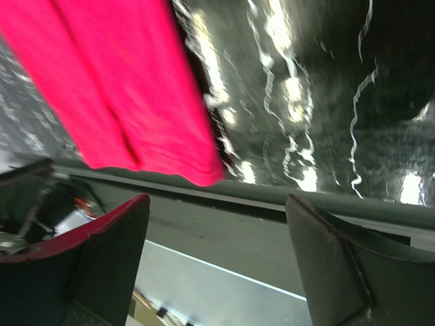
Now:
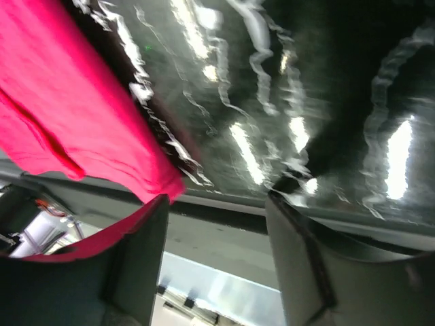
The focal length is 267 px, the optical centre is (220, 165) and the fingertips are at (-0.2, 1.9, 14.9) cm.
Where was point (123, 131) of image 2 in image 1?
[192, 126]
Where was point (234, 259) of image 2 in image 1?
[249, 253]
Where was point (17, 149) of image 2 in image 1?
[90, 145]
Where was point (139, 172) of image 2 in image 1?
[194, 159]
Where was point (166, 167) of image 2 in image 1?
[215, 156]
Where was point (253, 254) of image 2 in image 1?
[267, 246]
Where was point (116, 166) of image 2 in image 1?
[175, 157]
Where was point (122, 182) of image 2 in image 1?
[175, 170]
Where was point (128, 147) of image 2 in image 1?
[190, 139]
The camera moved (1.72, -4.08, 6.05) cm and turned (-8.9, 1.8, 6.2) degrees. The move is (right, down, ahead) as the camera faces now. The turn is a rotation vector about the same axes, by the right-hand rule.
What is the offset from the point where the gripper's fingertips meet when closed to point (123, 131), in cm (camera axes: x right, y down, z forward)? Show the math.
In image 1: (192, 126)
Lens distortion: small
Without the rotation = (192, 126) rotated by (8.9, -1.8, -6.2) degrees = (176, 86)
Disparity in x = 176 - 123 = 53 px
Pixels from centre = 176 - 220 = -44 px
Depth = (focal length * move right - pixels from centre * move ahead) / disparity = (267 * 1.72 - (-44) * 6.05) / 53 = (459.24 - (-266.2)) / 53 = 725.44 / 53 = 13.7 cm
Right of the camera = (x - centre x) * depth / focal length = (123 - 220) * 13.7 / 267 = -5.0 cm
Down from the camera = (y - centre y) * depth / focal length = (131 - 165) * 13.7 / 267 = -1.7 cm
From the fingertips = (right, down, depth) - fingertips = (-5.0, -1.7, 13.7) - (-0.2, 1.9, 14.9) = (-4.8, -3.6, -1.2) cm
Between the fingers? no
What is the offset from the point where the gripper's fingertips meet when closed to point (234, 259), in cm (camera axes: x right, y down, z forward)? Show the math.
In image 1: (249, 253)
Lens distortion: small
Without the rotation = (249, 253) rotated by (8.9, -1.8, -6.2) degrees = (246, 206)
Disparity in y = 206 - 259 = -53 px
Pixels from centre = 206 - 165 = 41 px
Depth = (focal length * move down - pixels from centre * move ahead) / disparity = (267 * (-4.08) - 41 * 6.05) / (-53) = (-1089.36 - 248.05) / (-53) = -1337.41 / (-53) = 25.2 cm
Right of the camera = (x - centre x) * depth / focal length = (234 - 220) * 25.2 / 267 = 1.3 cm
Down from the camera = (y - centre y) * depth / focal length = (259 - 165) * 25.2 / 267 = 8.9 cm
From the fingertips = (right, down, depth) - fingertips = (1.3, 8.9, 25.2) - (-0.2, 1.9, 14.9) = (1.5, 7.0, 10.3) cm
Between the fingers? no
